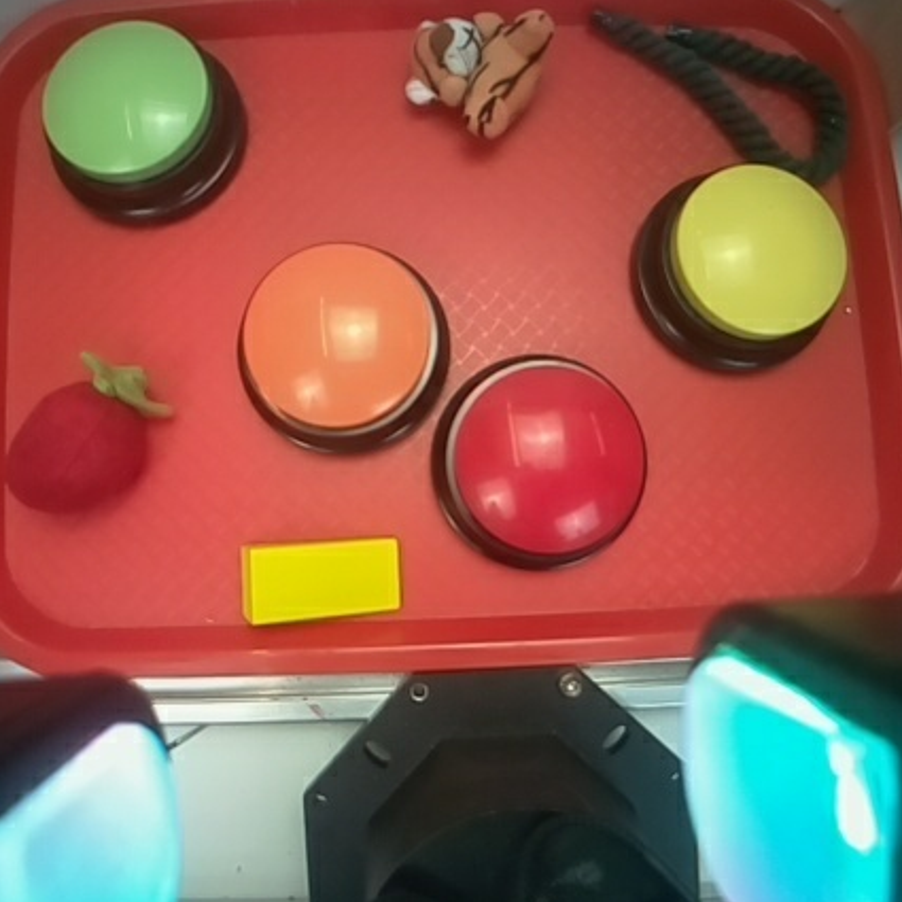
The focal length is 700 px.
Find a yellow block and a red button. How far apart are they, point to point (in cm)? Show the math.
Yellow block: pixel (321, 580), depth ≈ 27.6 cm
Red button: pixel (542, 455), depth ≈ 26.9 cm
Difference in the image plane ≈ 9.9 cm
Depth difference = 27.6 - 26.9 = 0.7 cm
Straight-line distance = sqrt(difference in the image plane^2 + depth difference^2) = sqrt(9.9^2 + 0.7^2) = 9.9 cm
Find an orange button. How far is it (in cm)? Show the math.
Location: (342, 338)
Edge pixels: (342, 245), (342, 448)
Apparent size = 448 - 245 = 203 px
Real size ≈ 7.8 cm
Distance from the camera = focal length * real size / apparent size = 700 * 7.8 / 203 = 26.9 cm
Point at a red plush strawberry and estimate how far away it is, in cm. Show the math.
Location: (77, 446)
Edge pixels: (29, 505), (145, 378)
Apparent size = sqrt((145 - 29)^2 + (505 - 378)^2) = 172 px
Real size ≈ 6.7 cm
Distance from the camera = focal length * real size / apparent size = 700 * 6.7 / 172 = 27.3 cm
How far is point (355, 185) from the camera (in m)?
0.30
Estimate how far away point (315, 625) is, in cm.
28.6
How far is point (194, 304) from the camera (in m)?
0.30
